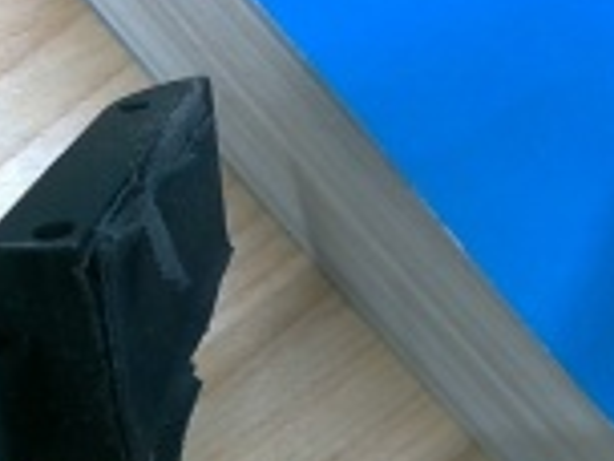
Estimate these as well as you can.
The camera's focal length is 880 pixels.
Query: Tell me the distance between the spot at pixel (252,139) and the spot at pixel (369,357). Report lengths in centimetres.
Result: 3.4 cm
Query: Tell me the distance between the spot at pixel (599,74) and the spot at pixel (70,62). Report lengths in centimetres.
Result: 7.9 cm
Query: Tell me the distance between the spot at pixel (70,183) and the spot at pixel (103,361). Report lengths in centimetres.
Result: 1.6 cm
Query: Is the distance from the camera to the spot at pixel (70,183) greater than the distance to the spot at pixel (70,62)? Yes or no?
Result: No
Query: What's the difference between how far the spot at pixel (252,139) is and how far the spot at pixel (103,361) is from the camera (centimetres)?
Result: 4.9 cm
